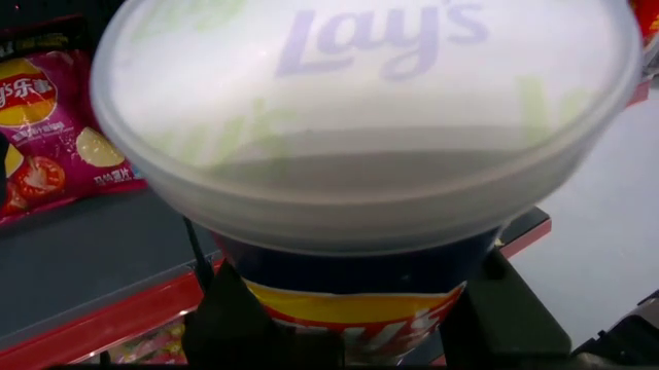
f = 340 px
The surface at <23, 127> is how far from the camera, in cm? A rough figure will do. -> about 35 cm
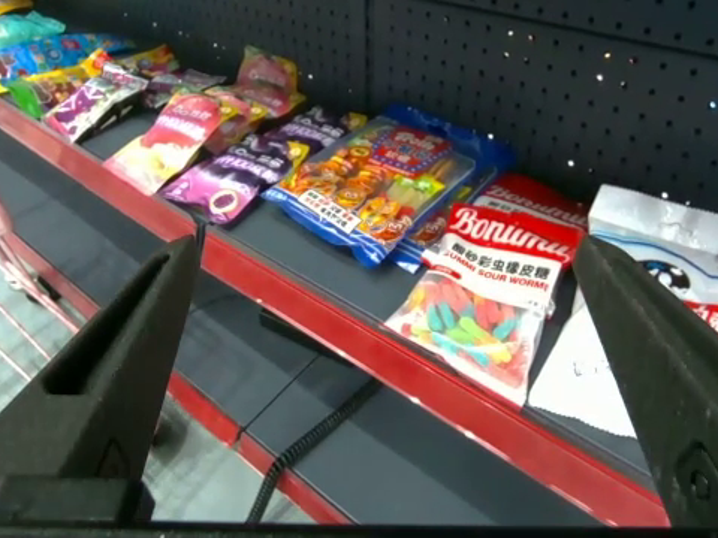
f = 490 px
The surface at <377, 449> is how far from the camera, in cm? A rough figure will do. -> about 80 cm
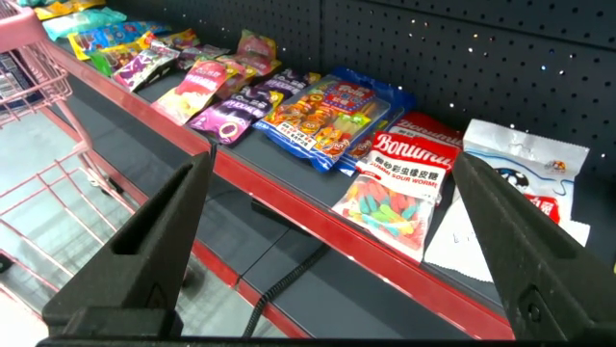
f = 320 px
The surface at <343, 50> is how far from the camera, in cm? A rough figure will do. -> about 64 cm
